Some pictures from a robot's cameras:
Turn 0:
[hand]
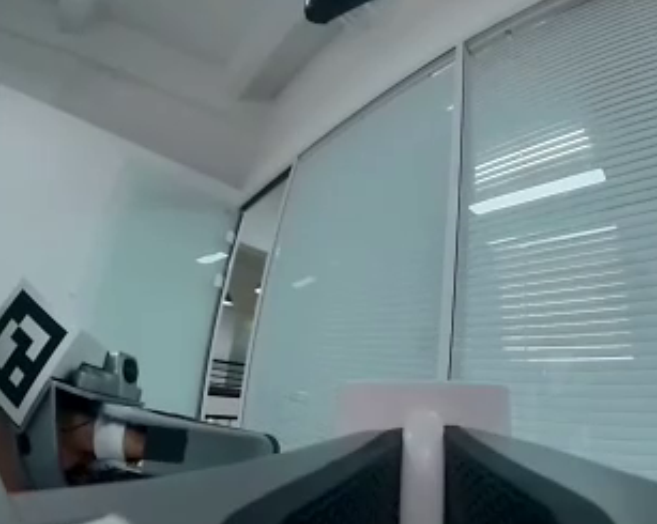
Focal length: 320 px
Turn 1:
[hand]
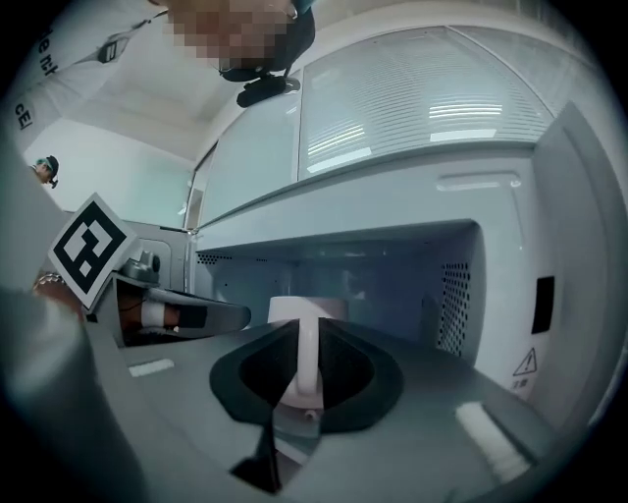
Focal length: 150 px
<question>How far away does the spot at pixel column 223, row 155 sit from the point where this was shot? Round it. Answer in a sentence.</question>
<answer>Measured from the camera, the spot at pixel column 223, row 155 is 1.2 meters away.</answer>
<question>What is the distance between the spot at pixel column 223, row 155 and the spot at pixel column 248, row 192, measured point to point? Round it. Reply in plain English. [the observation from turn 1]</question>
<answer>Straight-line distance, the spot at pixel column 223, row 155 to the spot at pixel column 248, row 192: 0.8 meters.</answer>
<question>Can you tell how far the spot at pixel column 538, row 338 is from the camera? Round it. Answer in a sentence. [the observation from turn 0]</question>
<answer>The camera sees the spot at pixel column 538, row 338 at a depth of 0.5 meters.</answer>
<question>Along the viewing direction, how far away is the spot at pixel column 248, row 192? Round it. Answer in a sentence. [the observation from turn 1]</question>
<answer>The z-distance from the camera to the spot at pixel column 248, row 192 is 0.8 meters.</answer>
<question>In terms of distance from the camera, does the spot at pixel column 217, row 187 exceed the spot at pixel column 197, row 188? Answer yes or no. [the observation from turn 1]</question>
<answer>no</answer>
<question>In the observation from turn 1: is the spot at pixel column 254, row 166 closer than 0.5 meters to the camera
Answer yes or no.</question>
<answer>no</answer>
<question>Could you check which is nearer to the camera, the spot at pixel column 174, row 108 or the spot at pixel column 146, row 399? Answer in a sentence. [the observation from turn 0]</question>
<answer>Of the spot at pixel column 174, row 108 and the spot at pixel column 146, row 399, the camera is closer to the spot at pixel column 146, row 399.</answer>
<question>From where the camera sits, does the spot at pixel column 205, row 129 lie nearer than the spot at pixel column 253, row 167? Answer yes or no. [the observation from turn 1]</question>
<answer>no</answer>
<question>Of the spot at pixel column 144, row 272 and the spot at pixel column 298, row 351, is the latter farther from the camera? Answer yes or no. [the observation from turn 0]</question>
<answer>no</answer>
